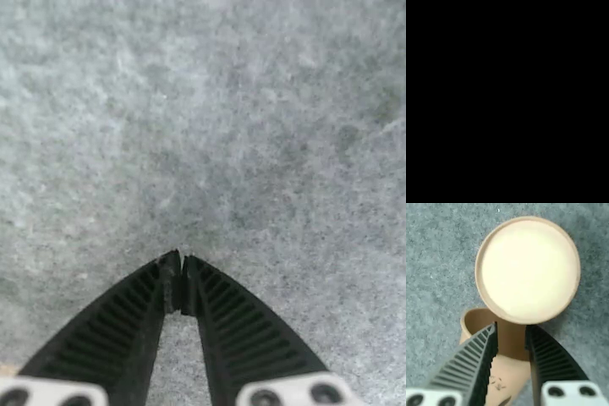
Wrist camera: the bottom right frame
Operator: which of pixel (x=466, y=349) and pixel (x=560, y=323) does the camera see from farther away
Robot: Looks like pixel (x=560, y=323).
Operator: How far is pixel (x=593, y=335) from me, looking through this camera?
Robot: About 190 mm.
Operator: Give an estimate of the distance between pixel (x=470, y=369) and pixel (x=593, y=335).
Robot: 143 mm or so.
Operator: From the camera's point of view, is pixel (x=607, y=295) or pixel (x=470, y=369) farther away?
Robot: I'd go with pixel (x=607, y=295).
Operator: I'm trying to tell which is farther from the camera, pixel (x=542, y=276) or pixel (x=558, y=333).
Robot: Pixel (x=558, y=333) is further.
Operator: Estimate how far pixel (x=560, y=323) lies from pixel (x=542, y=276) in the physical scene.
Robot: It comes to 90 mm.
